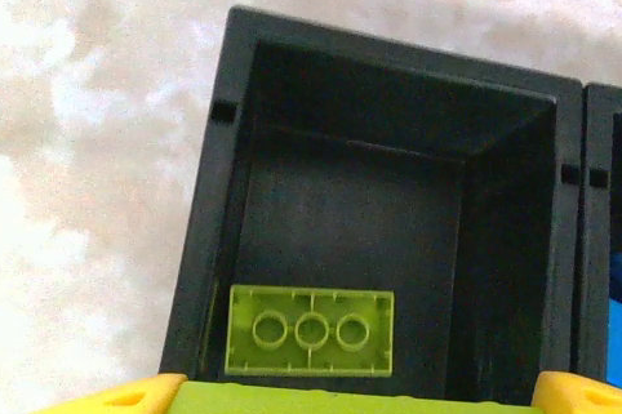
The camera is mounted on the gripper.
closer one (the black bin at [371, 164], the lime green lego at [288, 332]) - The lime green lego
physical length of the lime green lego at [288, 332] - 0.062 m
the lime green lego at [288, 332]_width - 0.033 m
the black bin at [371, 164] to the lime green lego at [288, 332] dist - 0.085 m
